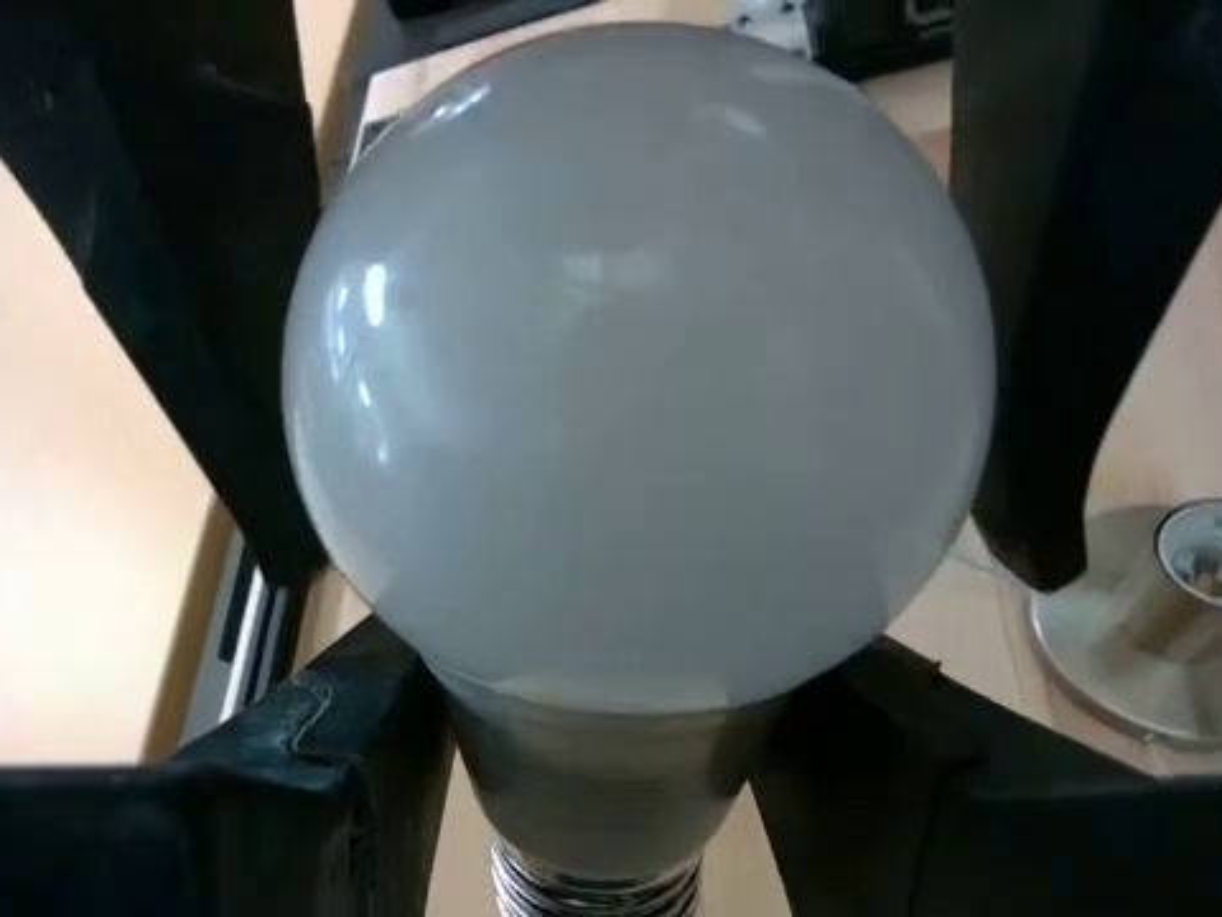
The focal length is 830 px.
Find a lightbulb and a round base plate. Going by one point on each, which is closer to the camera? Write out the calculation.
Lightbulb: pixel (637, 345), depth ≈ 5.9 cm
Round base plate: pixel (1220, 701), depth ≈ 31.7 cm
Compare the depths: 5.9 < 31.7
Closer: lightbulb
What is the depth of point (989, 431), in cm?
6.5
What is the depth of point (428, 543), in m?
0.064
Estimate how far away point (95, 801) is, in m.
0.034
